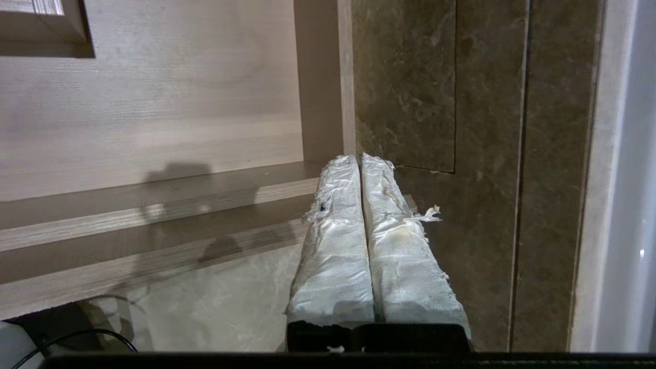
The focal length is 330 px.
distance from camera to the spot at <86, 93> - 35.7 centimeters
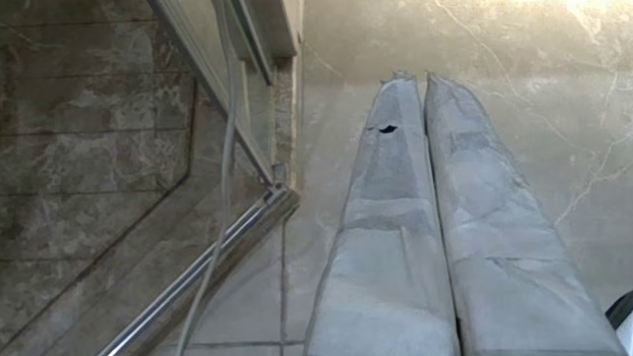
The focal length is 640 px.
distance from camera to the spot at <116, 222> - 76.3 centimeters
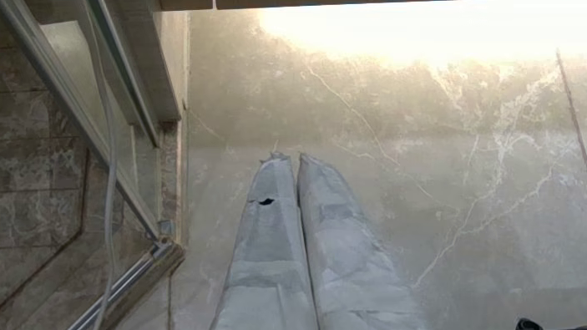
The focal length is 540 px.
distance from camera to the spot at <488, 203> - 75.9 centimeters
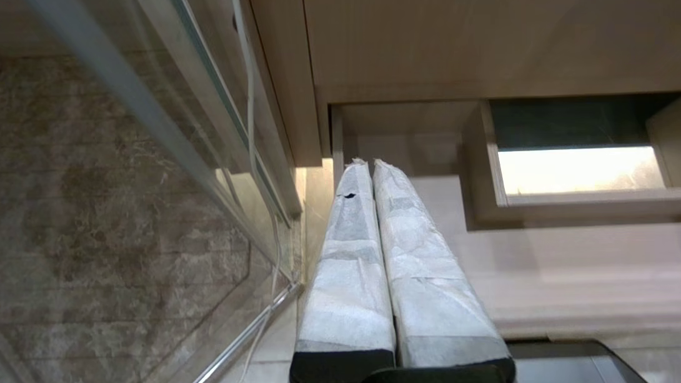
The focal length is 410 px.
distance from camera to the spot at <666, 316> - 70.7 centimeters
